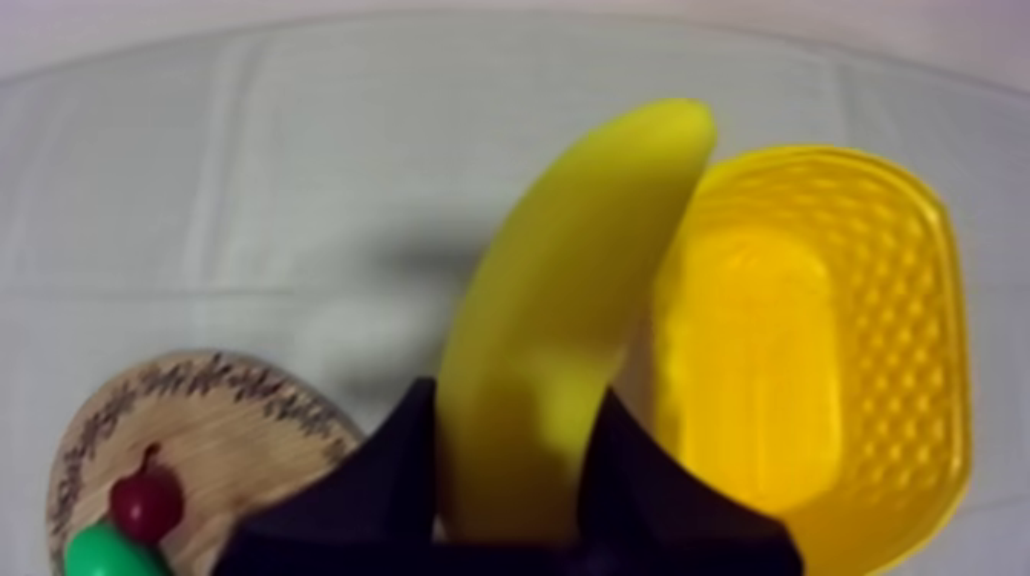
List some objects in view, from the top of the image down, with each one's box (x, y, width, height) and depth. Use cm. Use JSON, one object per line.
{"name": "yellow plastic basket", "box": [654, 147, 316, 429], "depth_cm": 36.0}
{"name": "round wooden plate", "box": [46, 351, 314, 225], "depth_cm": 33.2}
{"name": "red cherry", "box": [109, 444, 75, 101], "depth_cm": 29.1}

